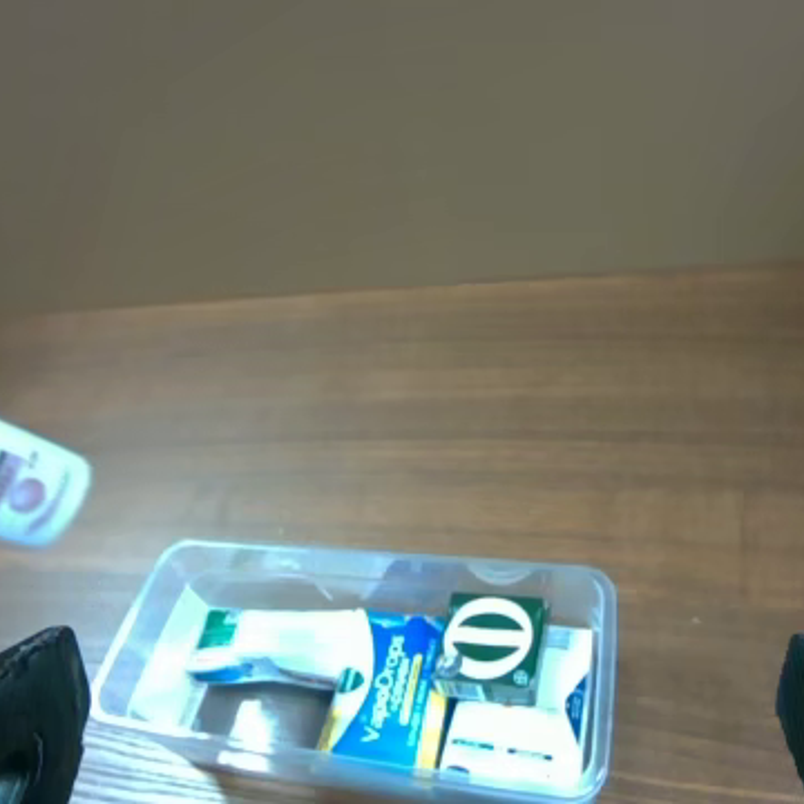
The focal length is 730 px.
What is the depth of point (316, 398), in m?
0.75
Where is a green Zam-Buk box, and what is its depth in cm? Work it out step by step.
Pixel: (490, 659)
Edge pixels: (484, 699), (497, 595)
Size in pixels = sqrt((497 - 484)**2 + (699 - 595)**2) = 105 px
True size ~ 6.3 cm
Depth = focal length * true size / size in pixels = 730 * 6.3 / 105 = 43.8 cm
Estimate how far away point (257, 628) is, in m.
0.52
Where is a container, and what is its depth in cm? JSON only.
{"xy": [251, 747], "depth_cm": 46.2}
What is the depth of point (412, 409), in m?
0.71
